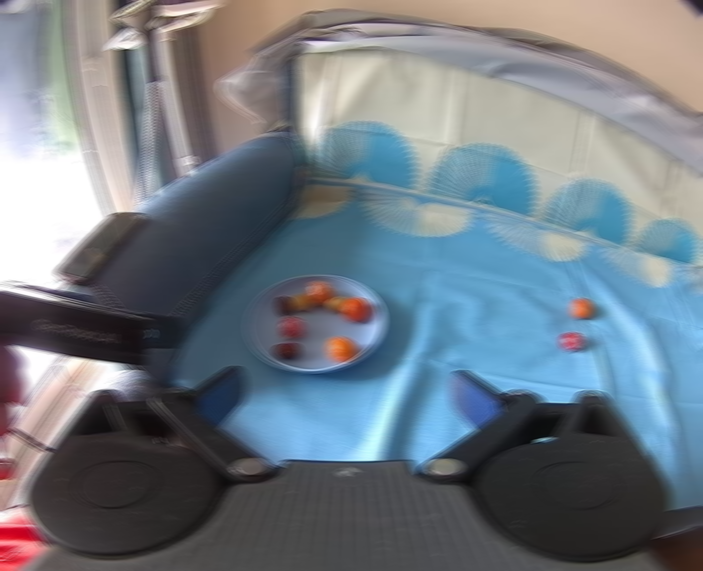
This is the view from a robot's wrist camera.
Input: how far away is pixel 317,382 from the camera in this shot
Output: I'd say 41.1 centimeters.
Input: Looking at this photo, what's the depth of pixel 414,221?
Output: Approximately 71.5 centimeters.
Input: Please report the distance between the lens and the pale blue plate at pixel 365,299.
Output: Approximately 48.7 centimeters.
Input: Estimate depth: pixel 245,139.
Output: 103.9 centimeters.
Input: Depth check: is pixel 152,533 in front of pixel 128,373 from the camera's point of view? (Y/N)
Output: Y
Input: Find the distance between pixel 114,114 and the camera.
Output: Roughly 79.2 centimeters.
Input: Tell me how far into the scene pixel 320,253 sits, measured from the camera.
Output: Around 62.9 centimeters.
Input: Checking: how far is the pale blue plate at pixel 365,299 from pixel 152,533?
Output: Approximately 45.7 centimeters.
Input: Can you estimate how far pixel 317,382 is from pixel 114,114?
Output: Just about 113.2 centimeters.
